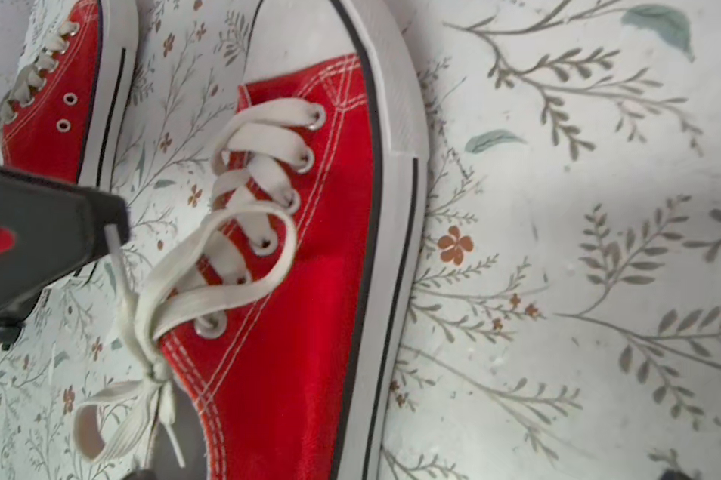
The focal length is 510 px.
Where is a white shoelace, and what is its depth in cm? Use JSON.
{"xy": [260, 135], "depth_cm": 18.5}
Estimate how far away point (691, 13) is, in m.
0.156
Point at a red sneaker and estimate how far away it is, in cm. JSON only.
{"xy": [58, 116], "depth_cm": 36.1}
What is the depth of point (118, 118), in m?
0.397
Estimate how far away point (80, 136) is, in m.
0.371
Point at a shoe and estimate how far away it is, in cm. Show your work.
Position in the image: (260, 327)
Edges: (120, 303), (395, 349)
Apparent span = √((395 − 120)² + (349 − 303)²) = 279 px
Actual span ≈ 9.3 cm
Depth = focal length × actual span / apparent span = 510 × 9.3 / 279 = 17.0 cm
